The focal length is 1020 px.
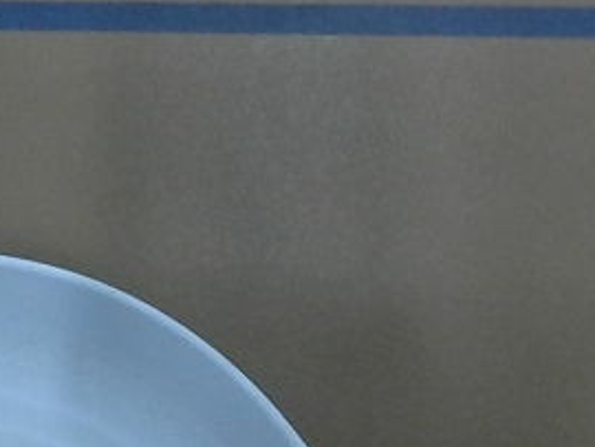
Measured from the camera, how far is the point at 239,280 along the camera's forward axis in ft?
0.93

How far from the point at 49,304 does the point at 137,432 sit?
40 mm

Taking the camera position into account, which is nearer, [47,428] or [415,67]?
[47,428]

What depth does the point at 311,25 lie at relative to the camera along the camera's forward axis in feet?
1.01

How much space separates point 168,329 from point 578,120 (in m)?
0.14

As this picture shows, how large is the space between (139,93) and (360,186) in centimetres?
7.1

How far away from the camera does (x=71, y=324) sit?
0.840ft

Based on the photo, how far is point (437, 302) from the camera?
0.28 meters

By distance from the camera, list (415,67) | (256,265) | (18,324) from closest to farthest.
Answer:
(18,324), (256,265), (415,67)

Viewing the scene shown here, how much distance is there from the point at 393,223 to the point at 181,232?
5.9 centimetres

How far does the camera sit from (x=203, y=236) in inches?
11.28

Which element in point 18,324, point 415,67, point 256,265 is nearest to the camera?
point 18,324

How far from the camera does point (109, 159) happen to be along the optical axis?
0.963ft

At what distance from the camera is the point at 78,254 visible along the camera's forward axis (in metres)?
0.28

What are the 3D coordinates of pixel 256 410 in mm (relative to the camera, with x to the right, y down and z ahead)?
(-10, 45, 243)

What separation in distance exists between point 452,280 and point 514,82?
63 mm

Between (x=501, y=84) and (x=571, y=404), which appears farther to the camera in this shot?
(x=501, y=84)

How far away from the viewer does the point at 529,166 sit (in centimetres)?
29.5

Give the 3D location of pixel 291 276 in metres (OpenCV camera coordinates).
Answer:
(-0.002, 0.015, 0.283)

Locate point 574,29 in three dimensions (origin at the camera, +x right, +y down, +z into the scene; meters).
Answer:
(0.080, -0.057, 0.309)

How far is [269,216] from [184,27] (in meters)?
0.07

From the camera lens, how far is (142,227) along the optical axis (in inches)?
11.30

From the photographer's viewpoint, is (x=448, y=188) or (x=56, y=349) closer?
(x=56, y=349)
